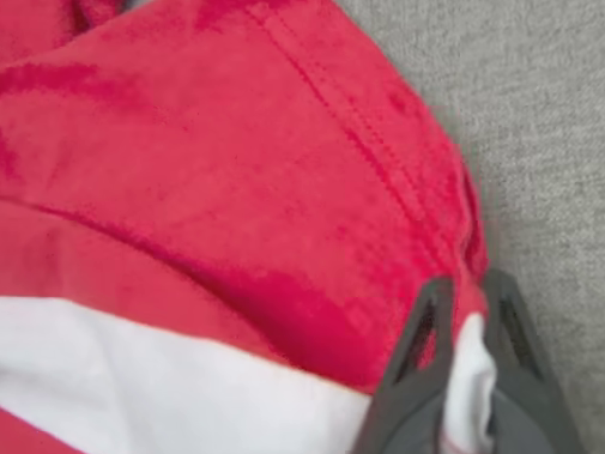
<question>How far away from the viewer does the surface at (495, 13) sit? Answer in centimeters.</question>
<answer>Close to 11.9 centimeters.</answer>
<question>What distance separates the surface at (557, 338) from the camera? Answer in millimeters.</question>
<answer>It's roughly 90 millimeters from the lens.</answer>
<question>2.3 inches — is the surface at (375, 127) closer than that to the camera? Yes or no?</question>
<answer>No</answer>
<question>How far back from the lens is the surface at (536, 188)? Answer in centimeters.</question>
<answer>It's about 10.1 centimeters away.</answer>
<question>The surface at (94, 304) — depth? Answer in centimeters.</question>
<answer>Its depth is about 13.4 centimeters.</answer>
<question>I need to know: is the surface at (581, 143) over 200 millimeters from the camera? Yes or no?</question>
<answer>No</answer>
